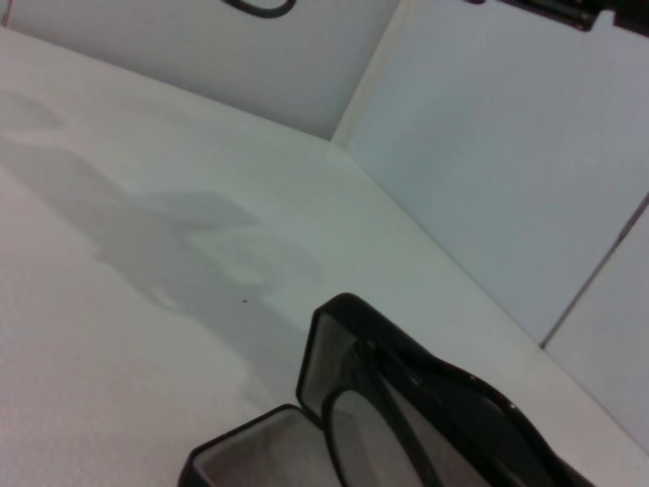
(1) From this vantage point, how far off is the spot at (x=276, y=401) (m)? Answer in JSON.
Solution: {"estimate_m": 0.288}
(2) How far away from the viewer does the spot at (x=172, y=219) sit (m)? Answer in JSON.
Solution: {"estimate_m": 0.390}
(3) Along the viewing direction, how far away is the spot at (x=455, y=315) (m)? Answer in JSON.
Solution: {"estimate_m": 0.475}
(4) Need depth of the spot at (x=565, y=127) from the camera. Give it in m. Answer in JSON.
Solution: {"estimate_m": 0.510}
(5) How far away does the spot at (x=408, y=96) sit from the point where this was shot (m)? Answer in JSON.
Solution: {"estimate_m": 0.674}
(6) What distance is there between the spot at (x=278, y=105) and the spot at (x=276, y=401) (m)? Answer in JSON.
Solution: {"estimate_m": 0.488}
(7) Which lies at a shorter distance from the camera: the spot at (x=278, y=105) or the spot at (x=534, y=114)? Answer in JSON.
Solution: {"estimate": "spot at (x=534, y=114)"}
